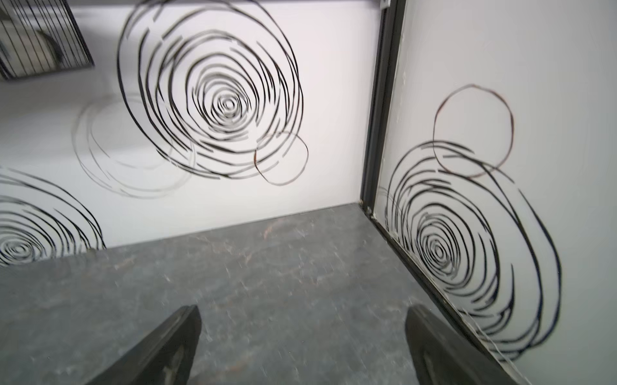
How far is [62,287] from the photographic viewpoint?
361 mm

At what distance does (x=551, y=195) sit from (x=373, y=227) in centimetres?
27.2

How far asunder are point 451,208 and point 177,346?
1.262 feet

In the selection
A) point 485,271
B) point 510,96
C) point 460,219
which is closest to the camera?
point 510,96

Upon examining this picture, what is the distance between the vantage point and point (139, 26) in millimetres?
337

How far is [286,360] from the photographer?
0.268m

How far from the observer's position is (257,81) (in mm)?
414

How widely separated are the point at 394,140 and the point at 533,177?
24.9 centimetres

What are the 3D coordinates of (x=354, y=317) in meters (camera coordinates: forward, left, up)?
(0.311, -0.064, -0.166)

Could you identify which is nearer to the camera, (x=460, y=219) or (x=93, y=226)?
(x=460, y=219)

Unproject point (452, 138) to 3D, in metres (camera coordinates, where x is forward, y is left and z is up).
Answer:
(0.331, -0.215, 0.076)

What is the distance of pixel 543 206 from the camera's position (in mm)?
237

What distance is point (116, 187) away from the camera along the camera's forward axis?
423 mm

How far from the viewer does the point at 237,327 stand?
30.3 cm

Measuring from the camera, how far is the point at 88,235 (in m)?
0.444

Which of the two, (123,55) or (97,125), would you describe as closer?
(123,55)

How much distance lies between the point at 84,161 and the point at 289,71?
0.418 metres

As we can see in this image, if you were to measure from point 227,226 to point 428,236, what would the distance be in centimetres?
41.3

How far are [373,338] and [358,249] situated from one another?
0.153 meters

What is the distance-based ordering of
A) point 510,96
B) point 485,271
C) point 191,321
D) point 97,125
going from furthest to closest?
point 97,125 > point 485,271 > point 510,96 > point 191,321

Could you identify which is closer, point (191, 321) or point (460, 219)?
point (191, 321)

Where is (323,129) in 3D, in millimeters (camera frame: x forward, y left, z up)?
(485, -33, 130)

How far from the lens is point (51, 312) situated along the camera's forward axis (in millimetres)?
325
